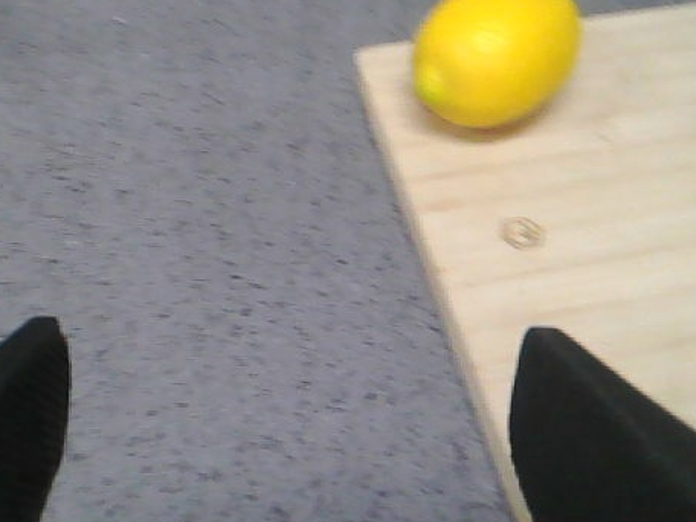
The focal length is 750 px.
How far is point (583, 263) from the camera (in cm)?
30.2
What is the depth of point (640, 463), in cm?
8.0
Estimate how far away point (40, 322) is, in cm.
10.8
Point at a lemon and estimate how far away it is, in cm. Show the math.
Position in the image: (495, 54)
Endpoints: (414, 50), (576, 50)
Apparent size = 576 − 414 = 162 px
True size ≈ 7.0 cm
Distance = focal length × true size / apparent size = 750 × 7.0 / 162 = 32.4 cm
